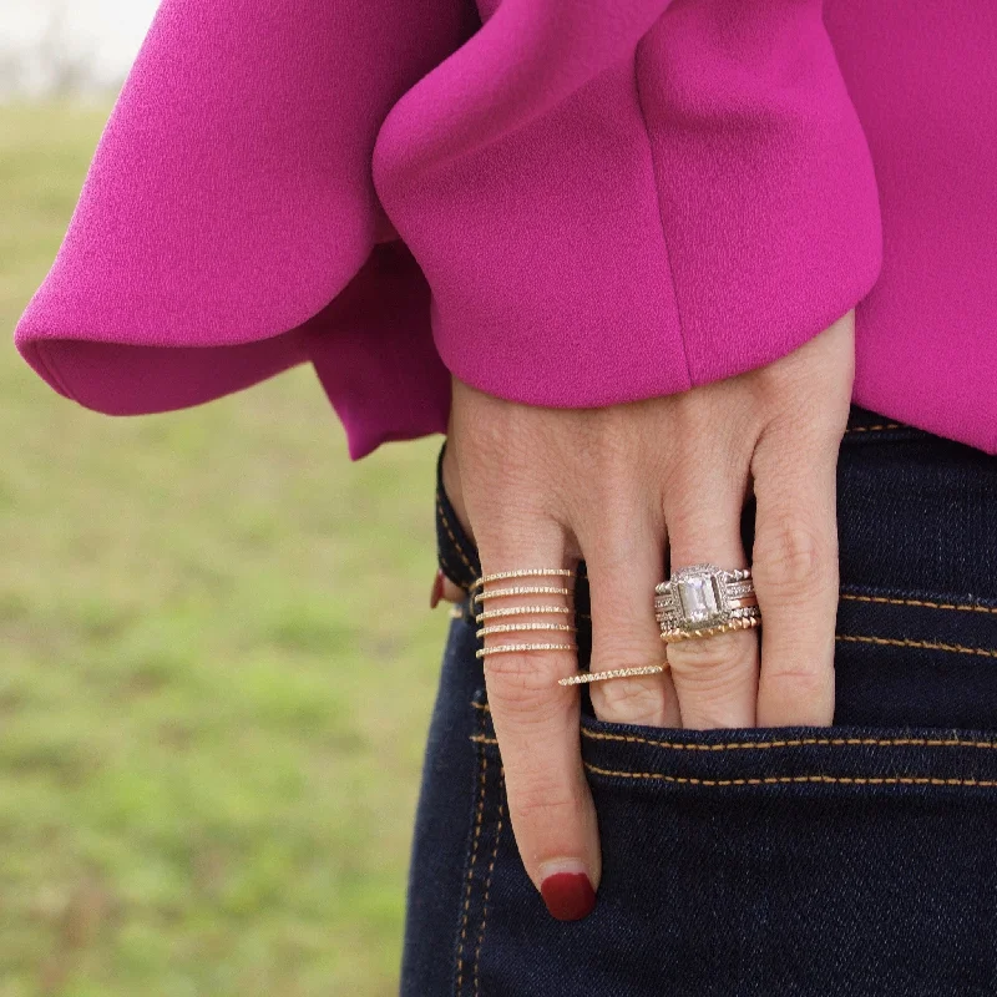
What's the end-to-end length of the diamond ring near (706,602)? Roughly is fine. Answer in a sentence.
I'd put the diamond ring near (706,602) at 2 centimetres.
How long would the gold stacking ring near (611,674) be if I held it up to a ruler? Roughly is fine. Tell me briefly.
2 centimetres or so.
